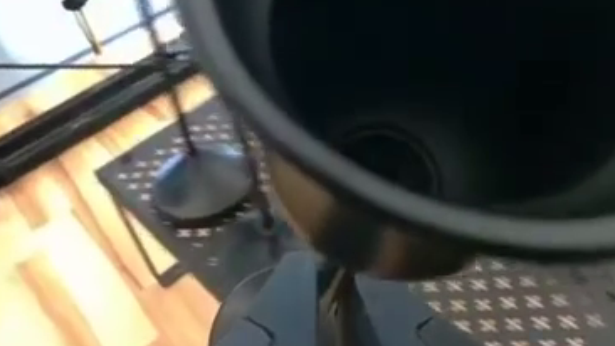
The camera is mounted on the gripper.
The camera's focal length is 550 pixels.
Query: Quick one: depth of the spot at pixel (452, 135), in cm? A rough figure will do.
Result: 9 cm
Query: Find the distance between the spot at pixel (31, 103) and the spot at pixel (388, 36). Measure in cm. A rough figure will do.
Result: 73 cm
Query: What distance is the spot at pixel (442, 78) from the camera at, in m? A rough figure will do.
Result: 0.09 m
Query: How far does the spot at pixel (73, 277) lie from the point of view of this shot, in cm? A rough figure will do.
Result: 48 cm
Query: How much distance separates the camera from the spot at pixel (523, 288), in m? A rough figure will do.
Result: 0.26 m
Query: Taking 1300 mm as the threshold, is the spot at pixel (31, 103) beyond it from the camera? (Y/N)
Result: N
